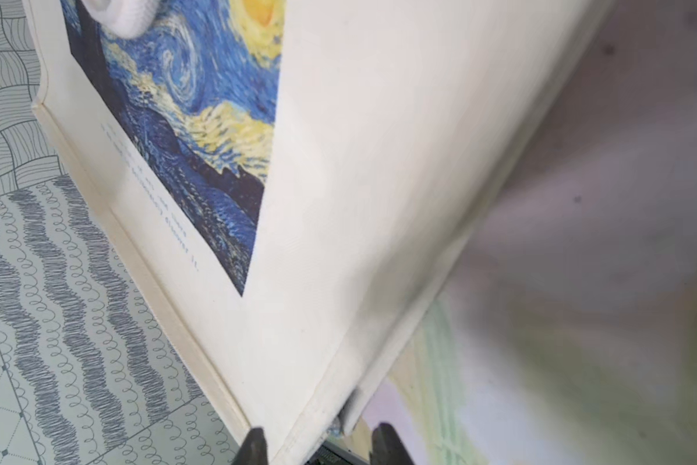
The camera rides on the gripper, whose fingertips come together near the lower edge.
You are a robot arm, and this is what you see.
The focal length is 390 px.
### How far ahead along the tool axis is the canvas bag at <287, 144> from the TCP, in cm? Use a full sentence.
The approach-axis offset between the TCP and the canvas bag at <287, 144> is 4.5 cm.

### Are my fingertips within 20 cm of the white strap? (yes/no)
Yes.

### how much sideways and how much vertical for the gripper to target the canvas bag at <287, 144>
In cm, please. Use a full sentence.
To center the canvas bag at <287, 144> on the tool axis, the gripper moves 0.9 cm to the left and 5.7 cm up.

